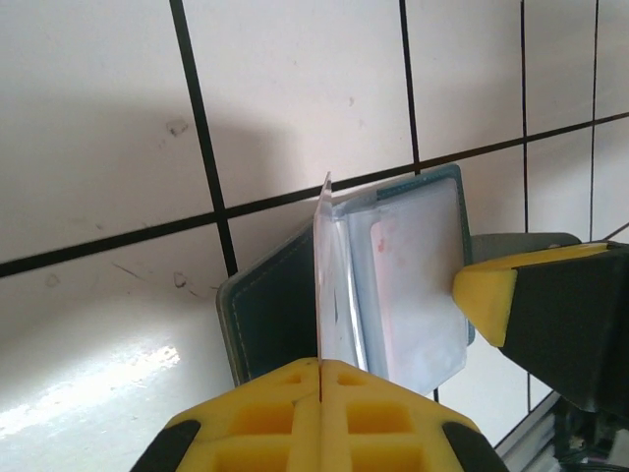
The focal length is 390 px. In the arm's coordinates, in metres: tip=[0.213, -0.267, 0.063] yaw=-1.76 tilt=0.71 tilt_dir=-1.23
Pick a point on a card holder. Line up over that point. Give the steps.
Card holder: at (267, 307)
Going straight down, the gripper lands at: (260, 342)
Offset right in the image ≈ 0.004 m
Offset up in the image ≈ 0.010 m
Image right, in the arm's axes = (cos(yaw), sin(yaw)) = (cos(-1.76), sin(-1.76)) = (-0.188, -0.982)
Image up, in the arm's axes = (-sin(yaw), cos(yaw)) = (0.982, -0.188)
Move = offset right · image right + offset up · image up = 0.004 · (-0.188, -0.982) + 0.010 · (0.982, -0.188) = (0.009, -0.006) m
Target = tip + move = (0.213, -0.267) + (0.009, -0.006) = (0.222, -0.273) m
Length of the move = √(0.009² + (-0.006)²) = 0.011 m
Lined up before the move (within 0.02 m)? 0.011 < 0.02, so yes
